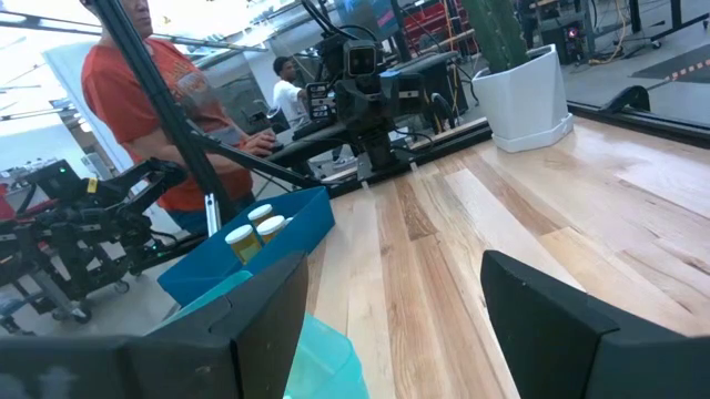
In this image, the depth of the spot at [455, 286] is roughly 37.5 centimeters.
Of the spot at [409, 103] and the spot at [470, 348], nearest the camera position is the spot at [470, 348].
The depth of the spot at [460, 212] is 51.2 centimeters.
The camera sees the spot at [671, 242] at a depth of 31.4 centimeters.
The distance from the camera to the spot at [369, 303] is 40.6 centimeters.
